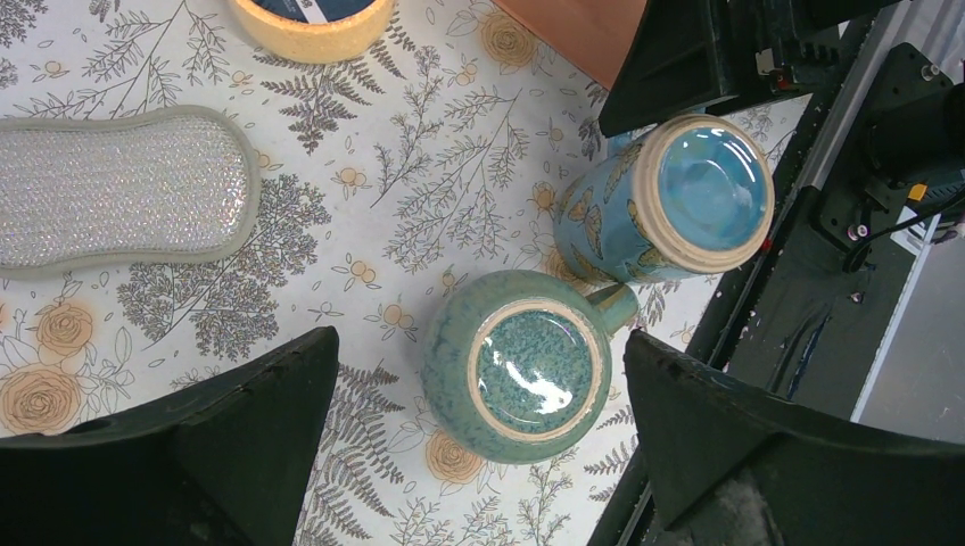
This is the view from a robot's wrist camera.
Input: If someone who confuses left with right were asked to point at the object on the right here, which would they point at, the sponge or the green mug?
Output: the sponge
Input: Measuring sideways from the sponge, which edge of the frame, right or left, could a ruler reach in the shortest distance?
Output: left
Input: If the image were displayed upside down on a monitor, which of the green mug or the sponge would a viewer see further down the screen?
Output: the sponge
Input: Scanning the photo bottom row first and moving up, which gets encountered earlier, the green mug or the sponge?
Output: the green mug
